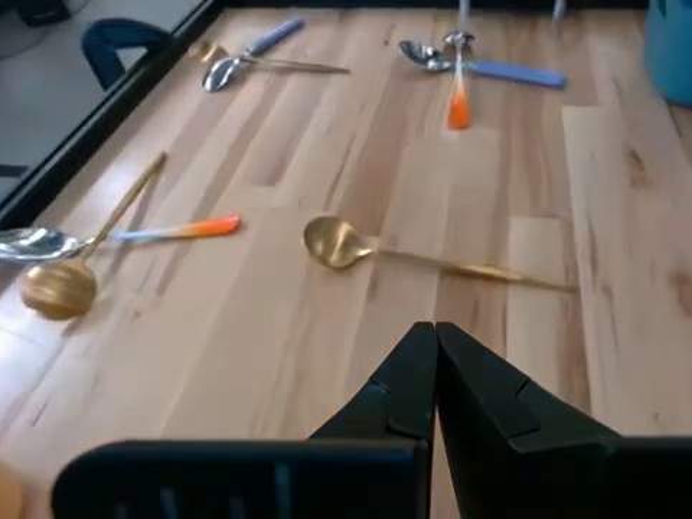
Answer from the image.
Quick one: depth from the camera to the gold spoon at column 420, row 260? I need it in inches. It's about 12.2 inches away.
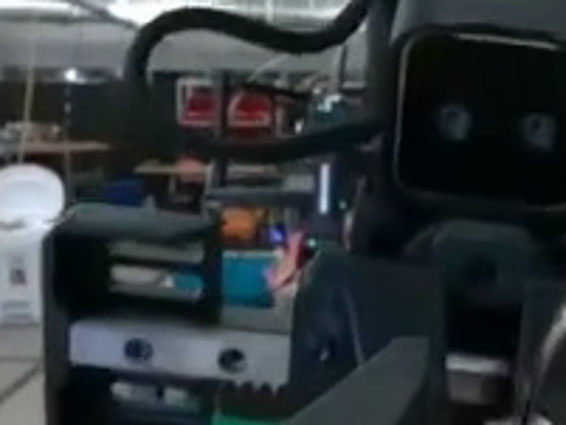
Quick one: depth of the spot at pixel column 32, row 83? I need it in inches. It's about 235.7 inches away.
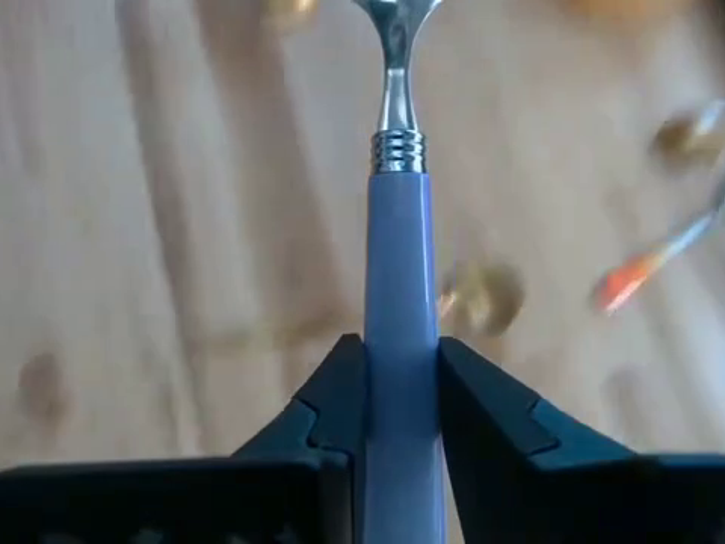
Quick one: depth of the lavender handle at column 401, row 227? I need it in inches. It's about 3.9 inches away.
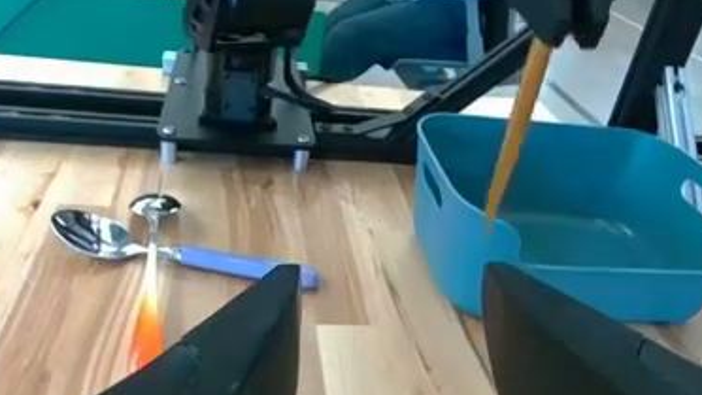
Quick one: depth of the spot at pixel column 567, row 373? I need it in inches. It's about 3.0 inches away.
